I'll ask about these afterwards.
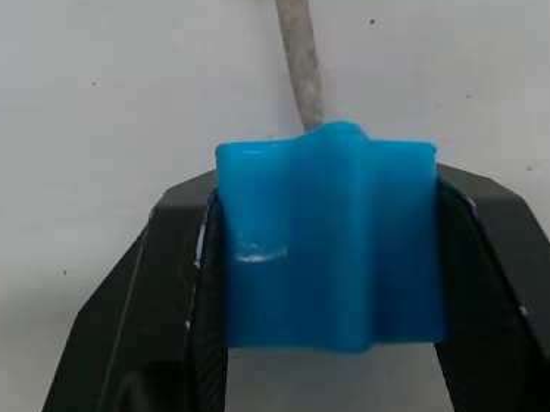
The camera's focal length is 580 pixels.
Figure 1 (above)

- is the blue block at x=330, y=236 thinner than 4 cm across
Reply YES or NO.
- YES
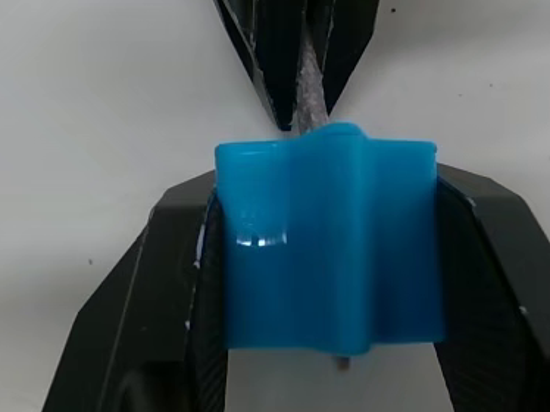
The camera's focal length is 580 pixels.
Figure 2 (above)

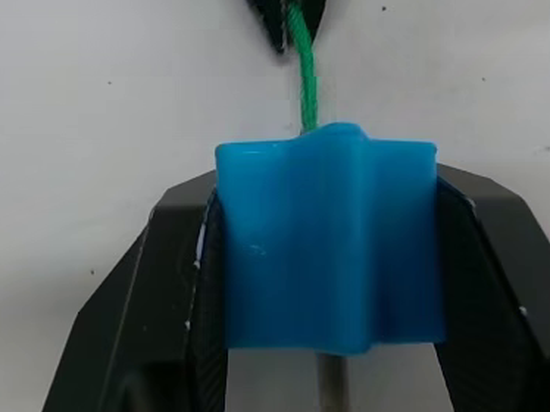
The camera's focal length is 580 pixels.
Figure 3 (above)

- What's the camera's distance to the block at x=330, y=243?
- About 7.6 cm
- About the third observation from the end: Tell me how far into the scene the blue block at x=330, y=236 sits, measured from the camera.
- About 7.7 cm
